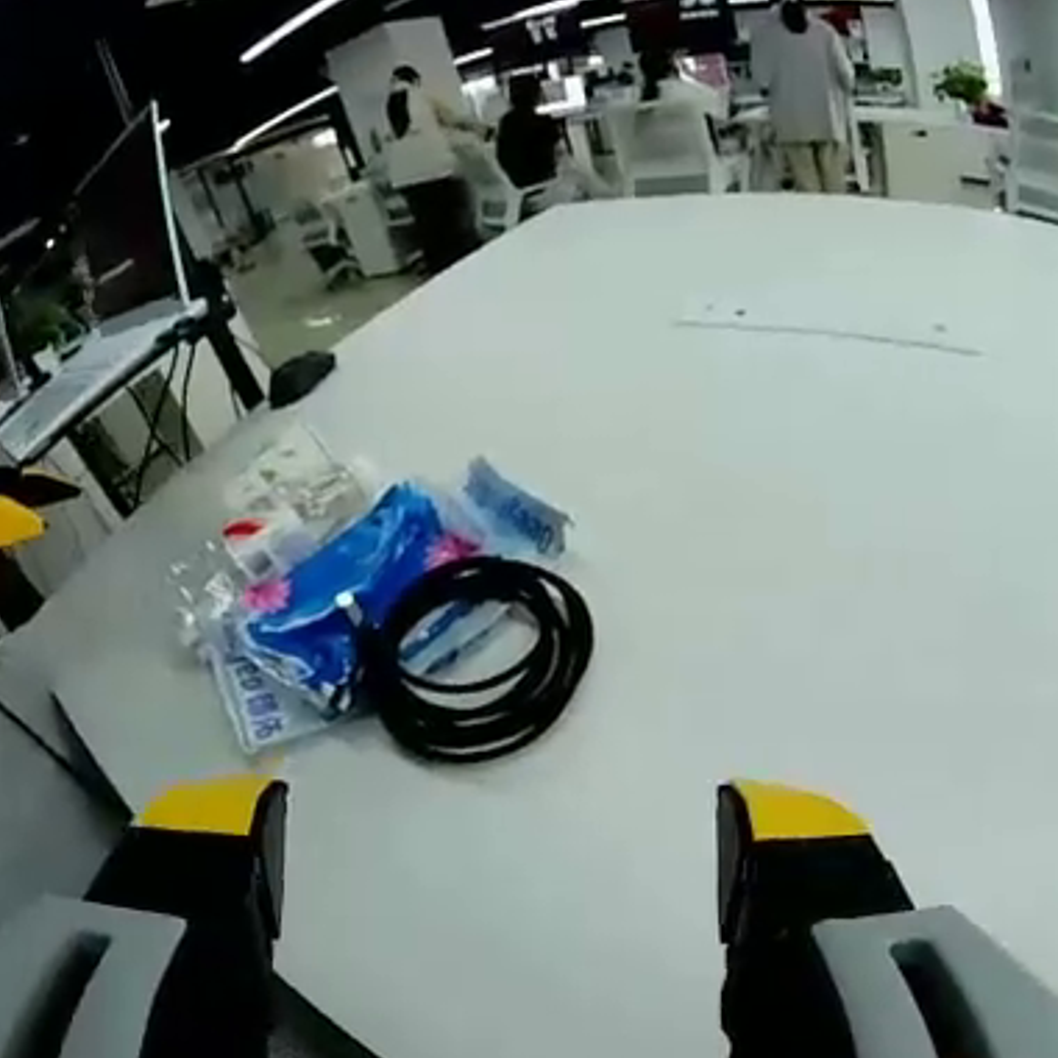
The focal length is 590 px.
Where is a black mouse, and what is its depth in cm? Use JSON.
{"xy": [293, 380], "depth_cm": 63.2}
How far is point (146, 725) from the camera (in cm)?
30.8
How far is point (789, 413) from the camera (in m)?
0.37
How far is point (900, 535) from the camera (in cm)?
25.8
